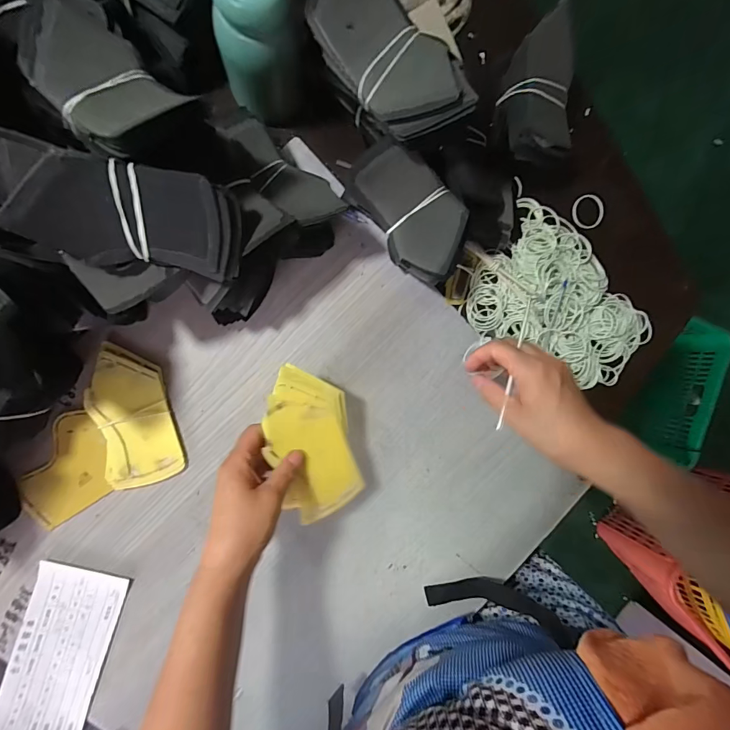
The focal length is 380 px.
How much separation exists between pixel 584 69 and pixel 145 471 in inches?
76.64

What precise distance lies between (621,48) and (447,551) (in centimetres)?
187.8

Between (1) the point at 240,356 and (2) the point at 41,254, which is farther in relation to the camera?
(1) the point at 240,356

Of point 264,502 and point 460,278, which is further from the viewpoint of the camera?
point 460,278

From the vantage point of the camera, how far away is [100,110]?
0.272 meters

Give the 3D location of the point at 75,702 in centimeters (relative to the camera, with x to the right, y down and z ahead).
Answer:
(-32.8, 38.3, 43.0)

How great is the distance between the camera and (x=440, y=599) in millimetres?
471

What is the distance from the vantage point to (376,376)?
0.459 m

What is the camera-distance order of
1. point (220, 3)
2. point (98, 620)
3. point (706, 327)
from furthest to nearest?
point (706, 327), point (98, 620), point (220, 3)

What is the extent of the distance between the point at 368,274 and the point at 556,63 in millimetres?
294

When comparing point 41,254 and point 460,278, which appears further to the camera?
point 460,278

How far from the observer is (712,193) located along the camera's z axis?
1.490 meters

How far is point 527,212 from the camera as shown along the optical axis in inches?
18.70

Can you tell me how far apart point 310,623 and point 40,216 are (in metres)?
0.491

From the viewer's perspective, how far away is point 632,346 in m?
0.491

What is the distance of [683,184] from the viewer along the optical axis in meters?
1.549

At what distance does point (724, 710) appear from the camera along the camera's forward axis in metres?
0.167

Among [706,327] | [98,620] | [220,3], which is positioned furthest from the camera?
[706,327]

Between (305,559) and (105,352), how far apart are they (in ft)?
1.076

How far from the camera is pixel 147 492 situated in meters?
0.433

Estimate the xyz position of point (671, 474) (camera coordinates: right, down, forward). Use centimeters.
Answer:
(26.2, 9.3, 31.9)

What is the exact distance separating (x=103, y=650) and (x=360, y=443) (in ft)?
1.227

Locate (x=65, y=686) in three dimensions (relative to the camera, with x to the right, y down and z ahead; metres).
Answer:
(-0.340, 0.366, 0.431)
